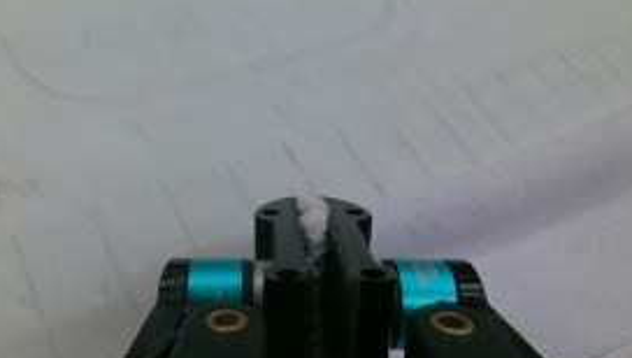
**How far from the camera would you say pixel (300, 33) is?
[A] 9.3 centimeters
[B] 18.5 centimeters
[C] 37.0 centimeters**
[B] 18.5 centimeters

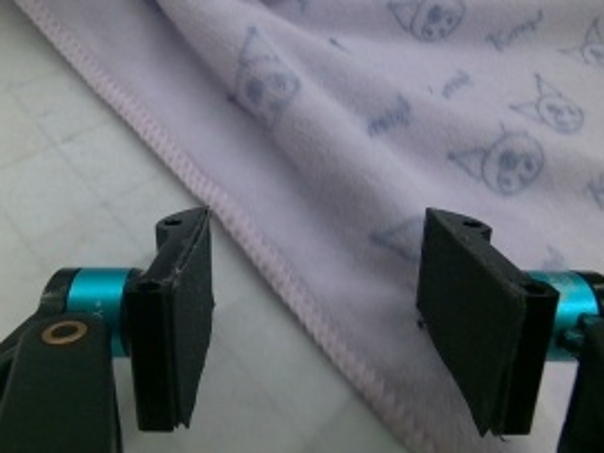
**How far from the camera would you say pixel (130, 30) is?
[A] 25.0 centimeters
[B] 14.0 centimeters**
[B] 14.0 centimeters

